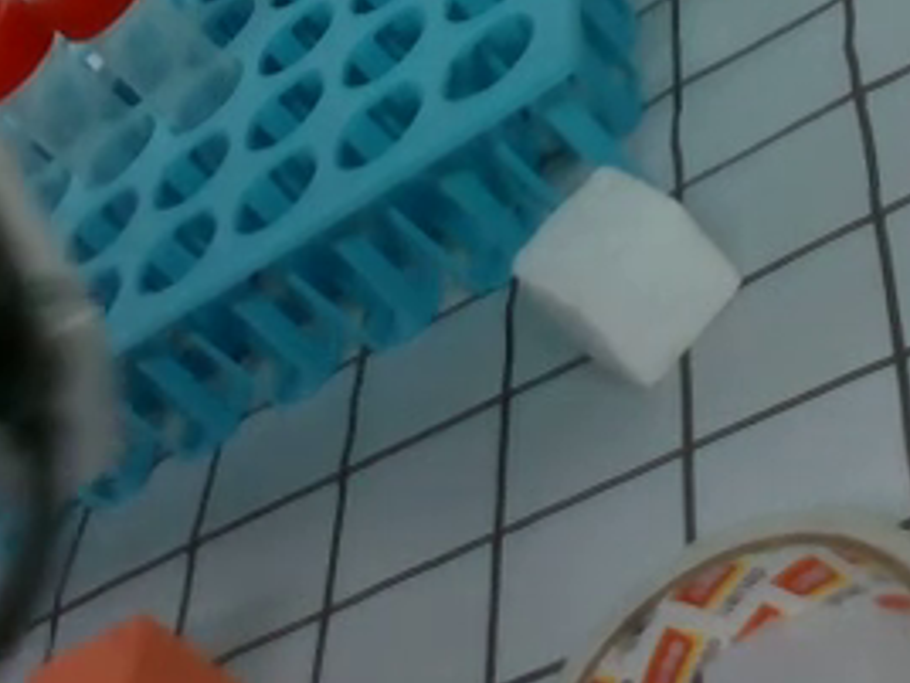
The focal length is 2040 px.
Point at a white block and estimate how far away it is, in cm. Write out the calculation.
Position in the image: (623, 270)
Opposite edges: (557, 208), (694, 335)
Size in the image = √((694 - 557)² + (335 - 208)²) = 187 px
True size ≈ 3.6 cm
Depth = focal length × true size / size in the image = 2040 × 3.6 / 187 = 39.3 cm
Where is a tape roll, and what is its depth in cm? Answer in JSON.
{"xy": [758, 579], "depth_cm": 32.8}
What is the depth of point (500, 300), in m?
0.440
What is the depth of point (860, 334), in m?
0.364
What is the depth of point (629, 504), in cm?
37.3
